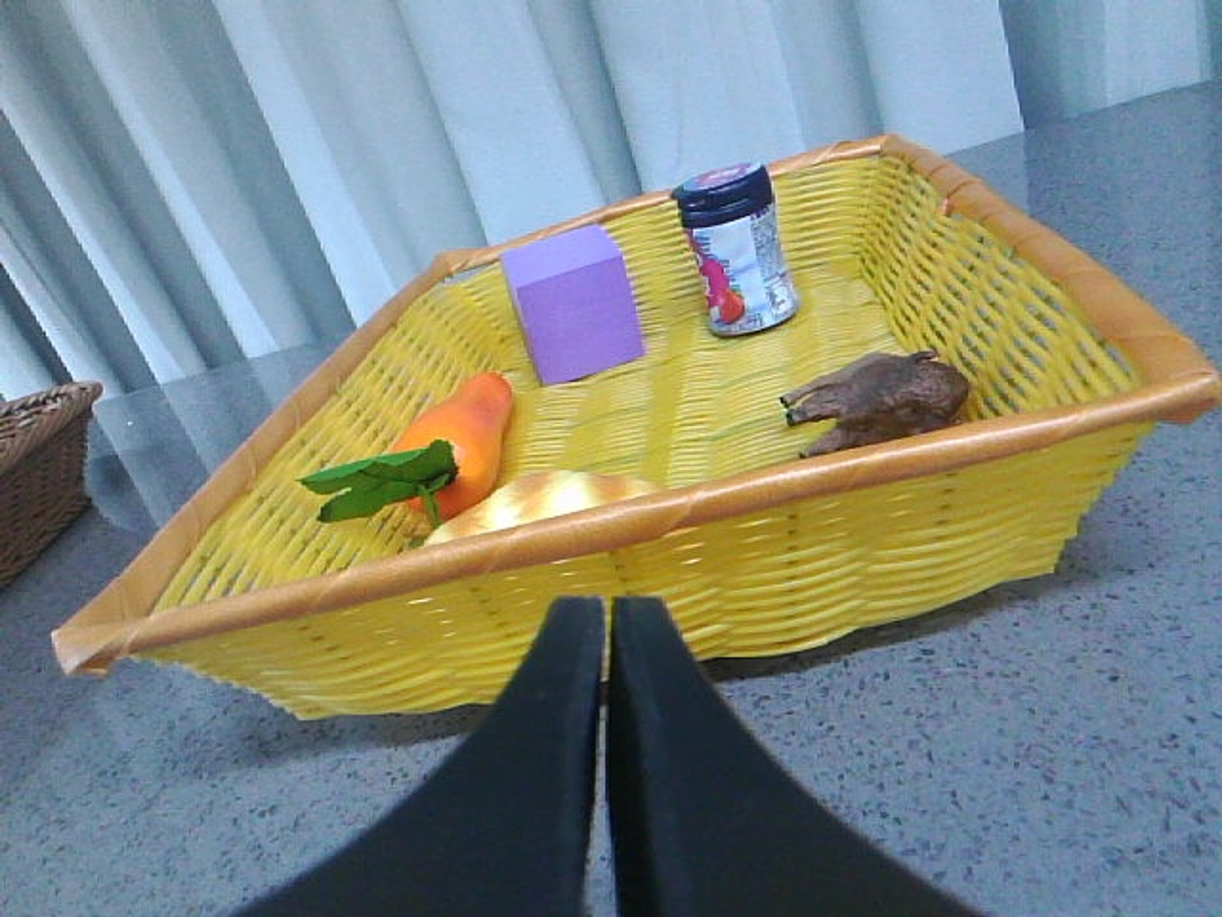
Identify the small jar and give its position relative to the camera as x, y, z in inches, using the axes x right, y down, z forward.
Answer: (2.3, -4.4, 17.7)
